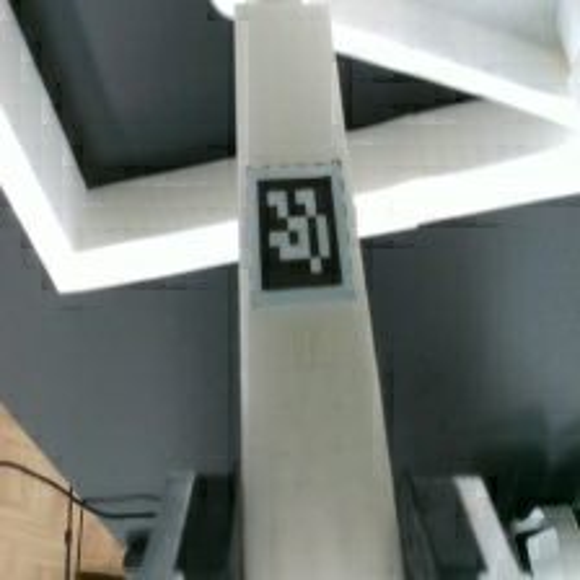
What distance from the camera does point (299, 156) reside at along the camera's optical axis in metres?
0.10

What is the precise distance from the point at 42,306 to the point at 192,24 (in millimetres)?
196

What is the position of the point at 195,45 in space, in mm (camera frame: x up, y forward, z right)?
(72, 217, -52)

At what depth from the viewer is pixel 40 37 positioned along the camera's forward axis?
21.5cm

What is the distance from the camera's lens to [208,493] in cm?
7.8

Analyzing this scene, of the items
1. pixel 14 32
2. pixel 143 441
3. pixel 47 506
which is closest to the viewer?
pixel 14 32

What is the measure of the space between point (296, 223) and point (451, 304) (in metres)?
0.26

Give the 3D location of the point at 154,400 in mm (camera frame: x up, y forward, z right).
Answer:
(-60, 383, -131)

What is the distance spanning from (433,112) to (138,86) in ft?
0.55

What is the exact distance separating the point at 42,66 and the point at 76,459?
0.29m

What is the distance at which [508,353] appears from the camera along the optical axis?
354mm

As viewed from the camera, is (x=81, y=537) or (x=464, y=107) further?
(x=81, y=537)

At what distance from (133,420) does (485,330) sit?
1.065 feet

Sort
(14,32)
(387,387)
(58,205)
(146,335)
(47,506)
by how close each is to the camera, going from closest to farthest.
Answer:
(14,32)
(58,205)
(146,335)
(387,387)
(47,506)

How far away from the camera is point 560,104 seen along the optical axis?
204 millimetres

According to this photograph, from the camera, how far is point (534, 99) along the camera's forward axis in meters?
0.20

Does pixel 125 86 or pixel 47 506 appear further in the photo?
pixel 47 506

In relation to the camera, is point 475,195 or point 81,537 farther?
point 81,537

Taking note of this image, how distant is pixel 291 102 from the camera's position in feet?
0.33

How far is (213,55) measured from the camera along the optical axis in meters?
0.22

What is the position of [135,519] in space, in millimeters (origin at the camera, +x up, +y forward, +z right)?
(-164, 511, -197)

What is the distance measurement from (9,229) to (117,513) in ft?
0.95

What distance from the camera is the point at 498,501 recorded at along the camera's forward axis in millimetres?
500
